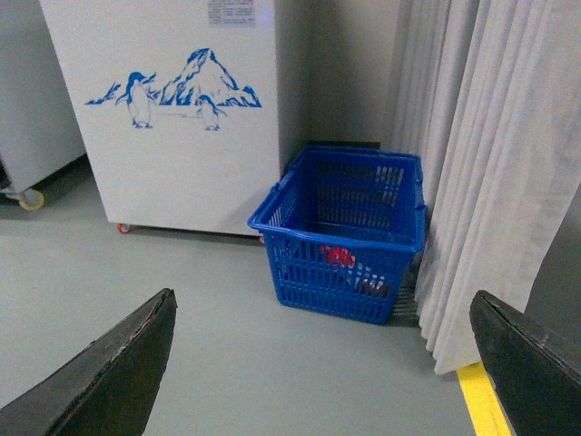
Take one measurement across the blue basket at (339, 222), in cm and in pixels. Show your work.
Real size ≈ 33.5 cm
Edge pixels: (249, 219), (423, 243)
Size in the image = √((423 - 249)² + (243 - 219)²) = 176 px
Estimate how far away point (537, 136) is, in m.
0.414
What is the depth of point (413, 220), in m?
0.747
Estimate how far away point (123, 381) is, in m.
0.075
